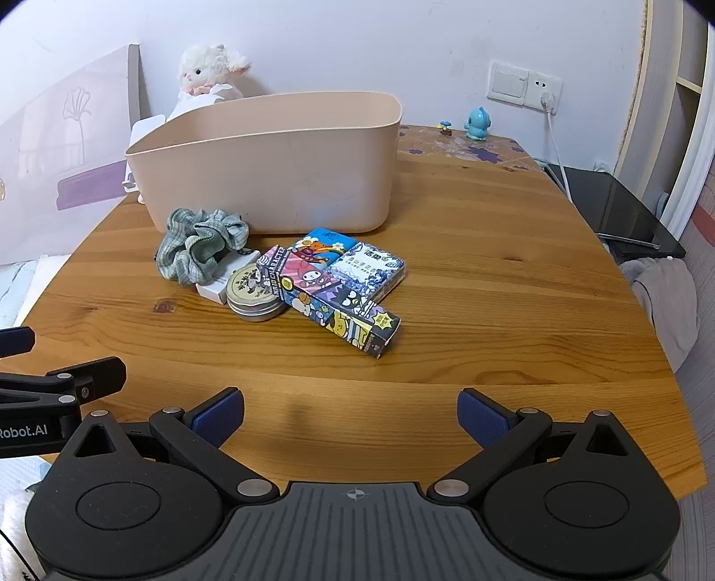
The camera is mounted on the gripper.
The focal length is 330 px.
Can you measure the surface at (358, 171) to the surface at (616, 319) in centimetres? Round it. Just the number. 29
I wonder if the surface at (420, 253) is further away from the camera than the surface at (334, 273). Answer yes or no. yes
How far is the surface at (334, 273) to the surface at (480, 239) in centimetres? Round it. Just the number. 18
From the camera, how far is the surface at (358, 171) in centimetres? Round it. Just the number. 27
